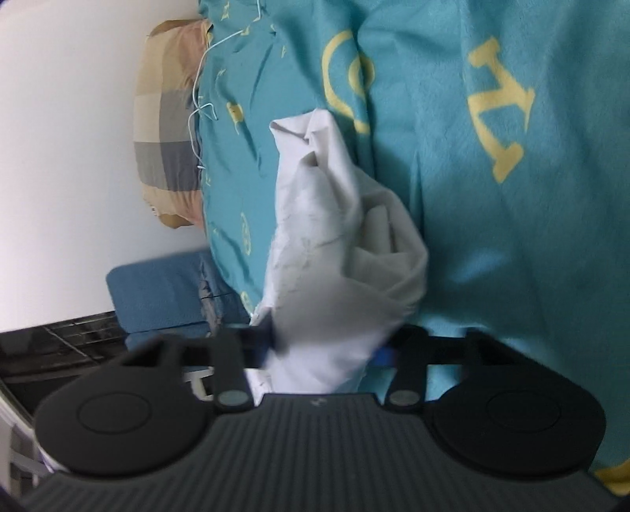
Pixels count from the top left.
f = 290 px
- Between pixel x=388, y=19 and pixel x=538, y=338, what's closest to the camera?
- pixel x=538, y=338
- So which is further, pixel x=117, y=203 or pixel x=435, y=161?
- pixel x=117, y=203
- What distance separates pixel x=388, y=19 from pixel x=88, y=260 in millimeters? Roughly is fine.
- 1516 millimeters
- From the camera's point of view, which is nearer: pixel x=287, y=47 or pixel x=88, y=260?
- pixel x=287, y=47
